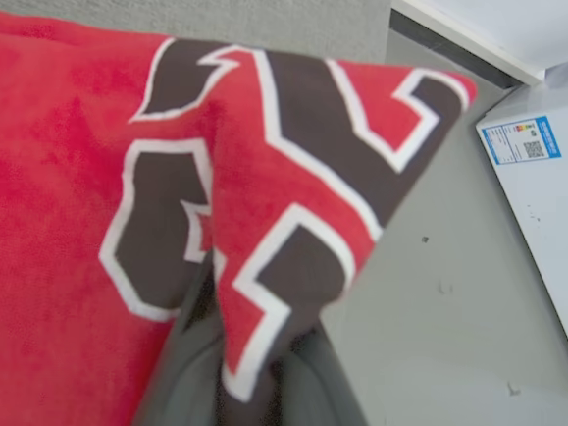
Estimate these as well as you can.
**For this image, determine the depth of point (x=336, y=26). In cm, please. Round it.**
It's about 27 centimeters away.

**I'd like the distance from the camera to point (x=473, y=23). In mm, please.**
Estimated at 731 millimeters.

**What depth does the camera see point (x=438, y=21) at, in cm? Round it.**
72 centimeters or so.

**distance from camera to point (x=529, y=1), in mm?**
I'd estimate 673 millimeters.

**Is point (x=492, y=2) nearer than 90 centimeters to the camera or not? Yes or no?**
yes

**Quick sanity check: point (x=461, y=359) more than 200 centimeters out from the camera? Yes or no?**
no

